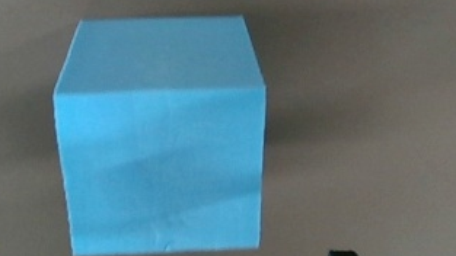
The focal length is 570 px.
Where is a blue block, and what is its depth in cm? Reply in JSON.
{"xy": [159, 96], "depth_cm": 16.3}
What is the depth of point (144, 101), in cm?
16.3
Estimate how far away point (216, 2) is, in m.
0.21
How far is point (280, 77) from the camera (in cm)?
22.6
